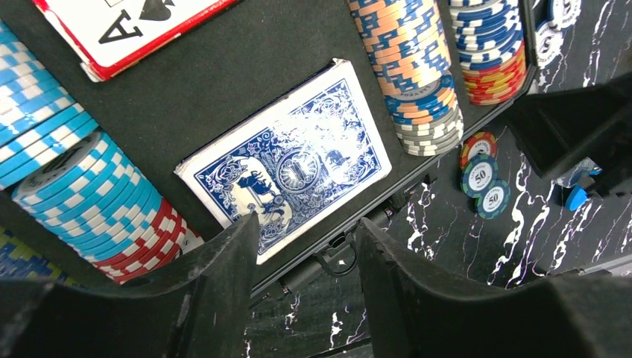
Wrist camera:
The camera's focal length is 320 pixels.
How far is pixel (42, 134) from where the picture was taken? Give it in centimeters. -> About 10.4cm.
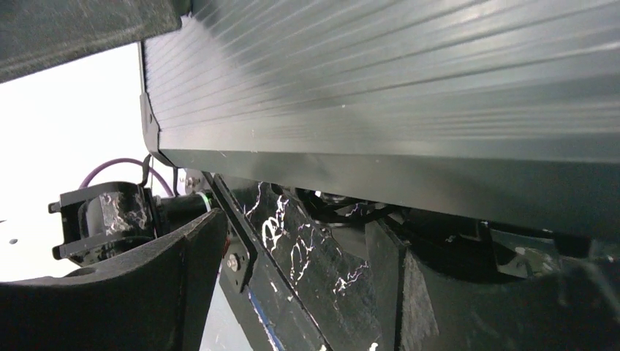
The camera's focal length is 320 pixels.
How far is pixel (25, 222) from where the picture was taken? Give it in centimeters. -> About 28.3cm.
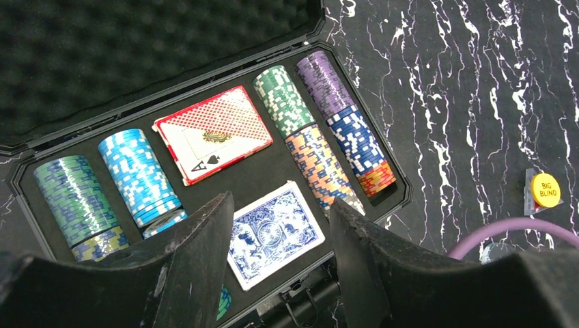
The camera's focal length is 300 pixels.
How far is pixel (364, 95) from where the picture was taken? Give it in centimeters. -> About 39.5cm.
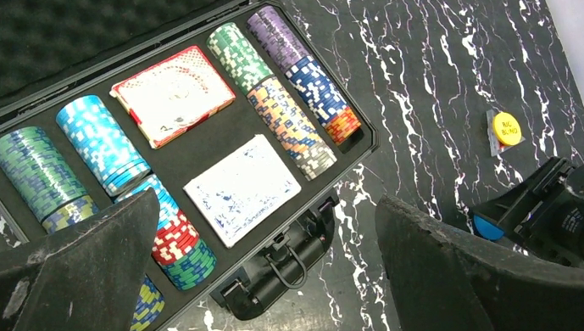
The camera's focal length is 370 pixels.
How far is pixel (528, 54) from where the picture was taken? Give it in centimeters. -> About 64.7cm.
